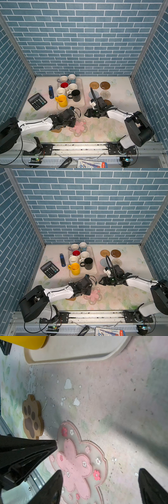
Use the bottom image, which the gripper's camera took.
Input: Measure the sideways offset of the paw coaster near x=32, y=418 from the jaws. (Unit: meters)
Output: 0.170 meters to the left
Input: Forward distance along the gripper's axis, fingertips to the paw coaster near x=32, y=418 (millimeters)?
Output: 180 millimeters
